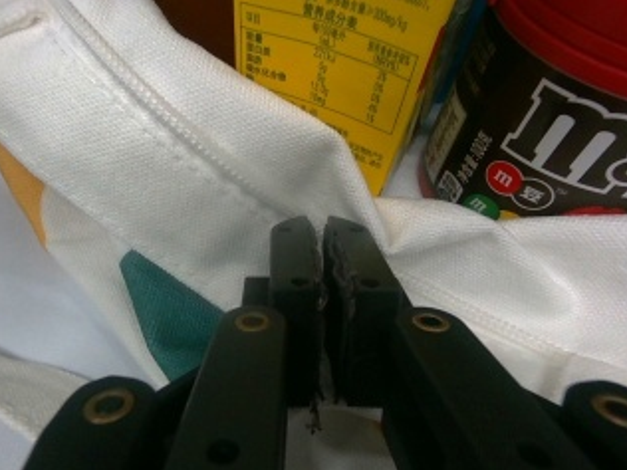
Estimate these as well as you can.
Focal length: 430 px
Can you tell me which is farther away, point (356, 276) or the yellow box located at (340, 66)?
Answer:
yellow box located at (340, 66)
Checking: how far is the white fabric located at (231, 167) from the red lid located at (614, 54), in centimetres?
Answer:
7.3
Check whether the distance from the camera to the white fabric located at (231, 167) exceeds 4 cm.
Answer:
Yes.
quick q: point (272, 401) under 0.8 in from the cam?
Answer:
No.
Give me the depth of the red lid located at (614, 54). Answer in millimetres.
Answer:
81
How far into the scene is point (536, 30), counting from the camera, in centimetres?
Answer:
8.8
